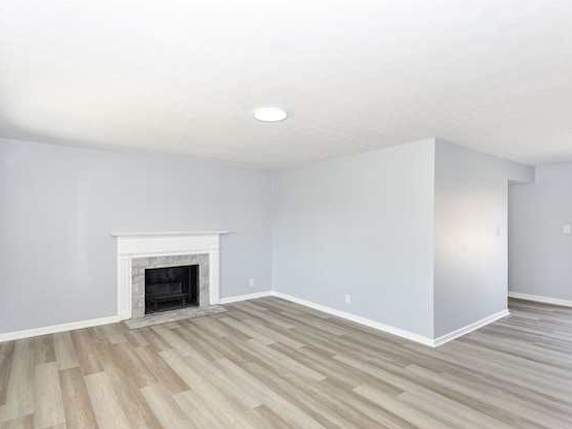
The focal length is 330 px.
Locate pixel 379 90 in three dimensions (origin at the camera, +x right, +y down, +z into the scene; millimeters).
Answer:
(670, -898, 2420)

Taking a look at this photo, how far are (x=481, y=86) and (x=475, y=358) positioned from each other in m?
2.69

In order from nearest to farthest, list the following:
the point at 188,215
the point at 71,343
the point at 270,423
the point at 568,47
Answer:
the point at 568,47 < the point at 270,423 < the point at 71,343 < the point at 188,215

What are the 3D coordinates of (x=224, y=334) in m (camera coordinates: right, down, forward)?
(-0.77, 1.50, 4.11)

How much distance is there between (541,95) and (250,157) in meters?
3.39

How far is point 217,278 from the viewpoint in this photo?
18.0ft

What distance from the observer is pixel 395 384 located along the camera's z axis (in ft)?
9.47

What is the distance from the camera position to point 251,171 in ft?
19.7

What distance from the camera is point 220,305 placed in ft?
17.8

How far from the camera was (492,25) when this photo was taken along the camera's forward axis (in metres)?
1.62

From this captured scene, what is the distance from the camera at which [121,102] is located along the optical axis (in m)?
2.65

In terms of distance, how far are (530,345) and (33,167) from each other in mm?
6223

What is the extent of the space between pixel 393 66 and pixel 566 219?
540 centimetres

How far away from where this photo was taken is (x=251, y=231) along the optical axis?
5992 mm

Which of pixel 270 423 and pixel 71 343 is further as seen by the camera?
pixel 71 343

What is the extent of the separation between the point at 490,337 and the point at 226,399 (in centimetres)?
329

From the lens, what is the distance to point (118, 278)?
180 inches

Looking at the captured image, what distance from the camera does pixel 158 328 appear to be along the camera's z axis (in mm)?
4286

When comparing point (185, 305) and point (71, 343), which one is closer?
point (71, 343)

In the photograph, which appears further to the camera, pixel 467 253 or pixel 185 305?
pixel 185 305

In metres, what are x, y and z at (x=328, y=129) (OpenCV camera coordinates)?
(0.43, -0.87, 3.44)

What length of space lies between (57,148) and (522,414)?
5.46 m

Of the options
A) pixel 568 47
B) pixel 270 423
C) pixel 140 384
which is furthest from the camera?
pixel 140 384
